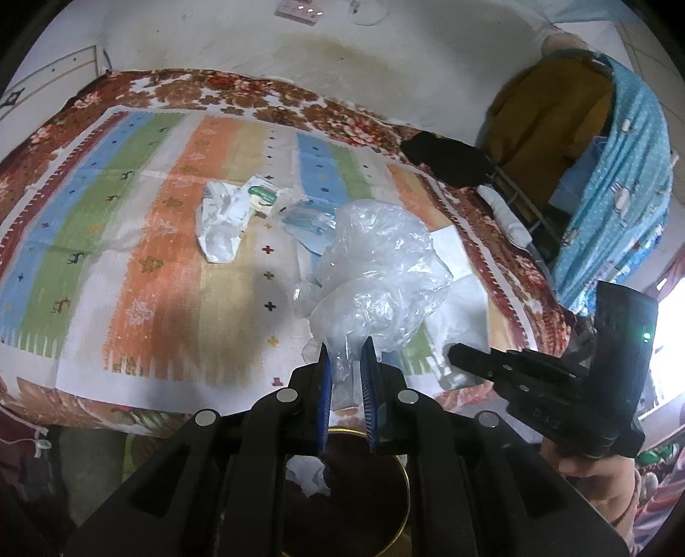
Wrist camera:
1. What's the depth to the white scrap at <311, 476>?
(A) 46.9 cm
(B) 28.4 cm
A
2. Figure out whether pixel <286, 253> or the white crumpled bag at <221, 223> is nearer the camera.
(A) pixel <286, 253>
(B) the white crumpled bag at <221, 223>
B
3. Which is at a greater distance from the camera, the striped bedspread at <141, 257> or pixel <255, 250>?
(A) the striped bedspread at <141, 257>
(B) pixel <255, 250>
B
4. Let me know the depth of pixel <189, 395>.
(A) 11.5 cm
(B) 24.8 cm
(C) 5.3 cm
B
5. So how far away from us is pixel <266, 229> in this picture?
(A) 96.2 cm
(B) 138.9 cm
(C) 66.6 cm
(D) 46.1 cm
D
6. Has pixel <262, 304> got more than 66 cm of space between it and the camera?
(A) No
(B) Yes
A
